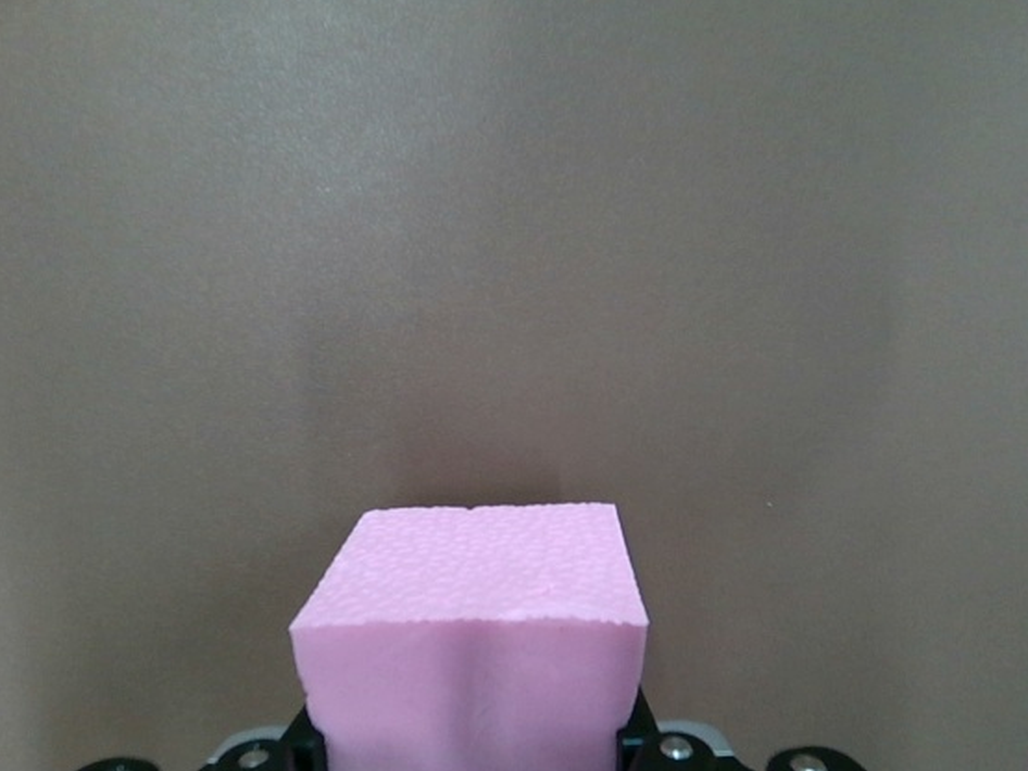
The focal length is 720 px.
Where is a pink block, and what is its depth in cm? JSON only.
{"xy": [471, 640], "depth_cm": 11.9}
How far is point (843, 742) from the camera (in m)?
0.199
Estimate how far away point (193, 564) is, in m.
0.182
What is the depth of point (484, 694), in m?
0.121
